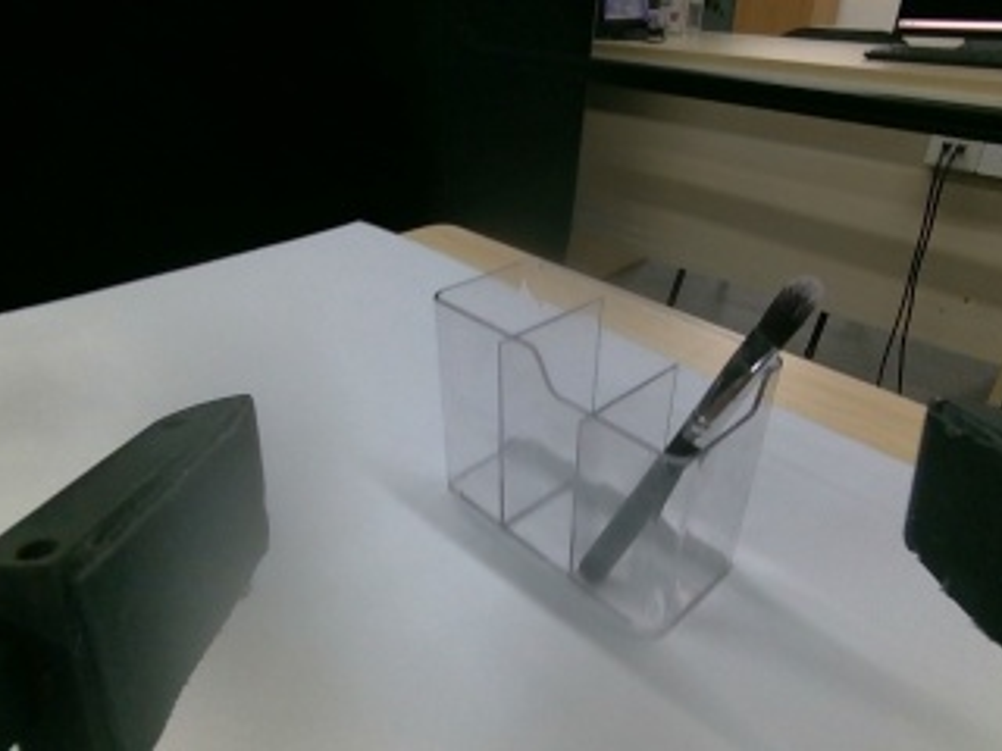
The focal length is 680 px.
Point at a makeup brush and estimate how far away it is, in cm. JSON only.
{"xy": [796, 301], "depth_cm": 22.4}
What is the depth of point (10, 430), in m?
0.363
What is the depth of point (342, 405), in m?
0.386
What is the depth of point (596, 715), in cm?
22.9
